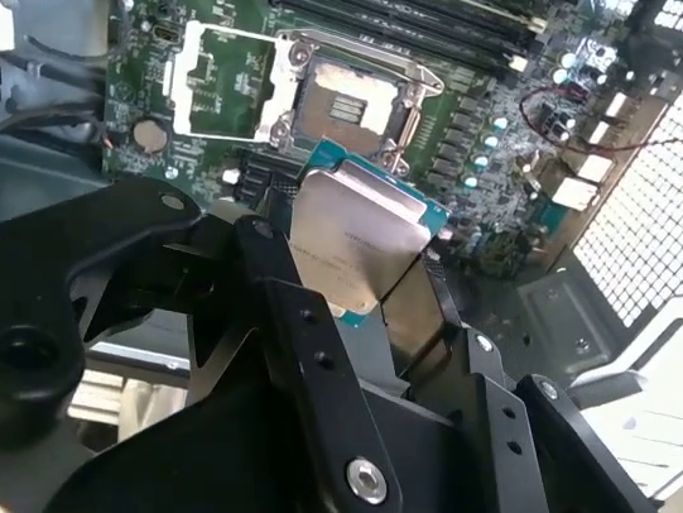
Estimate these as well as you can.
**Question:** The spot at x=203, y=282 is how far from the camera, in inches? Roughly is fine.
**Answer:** 4 inches

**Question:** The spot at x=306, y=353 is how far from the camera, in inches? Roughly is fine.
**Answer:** 3 inches

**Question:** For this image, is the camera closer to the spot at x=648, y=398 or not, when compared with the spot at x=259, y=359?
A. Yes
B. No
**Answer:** B

